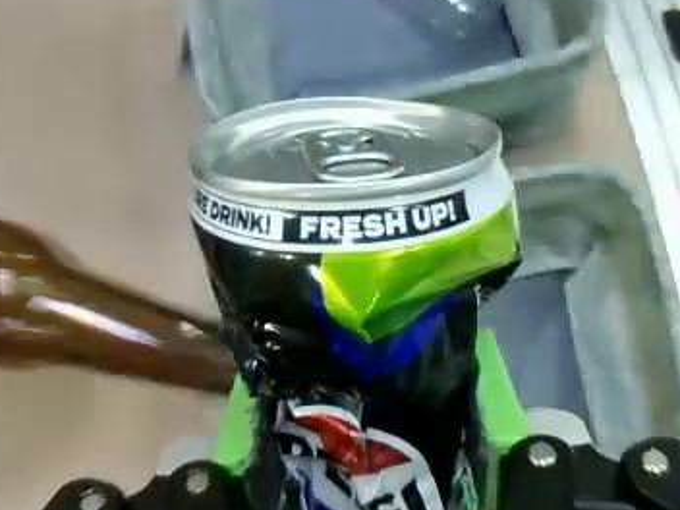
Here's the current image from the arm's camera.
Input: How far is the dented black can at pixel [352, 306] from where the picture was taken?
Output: 10.7 cm or so.
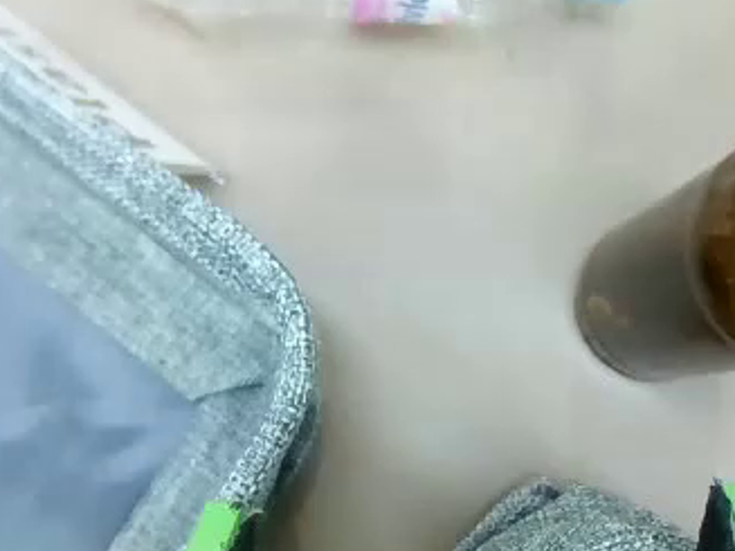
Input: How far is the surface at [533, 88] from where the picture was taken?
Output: 28.0 cm or so.
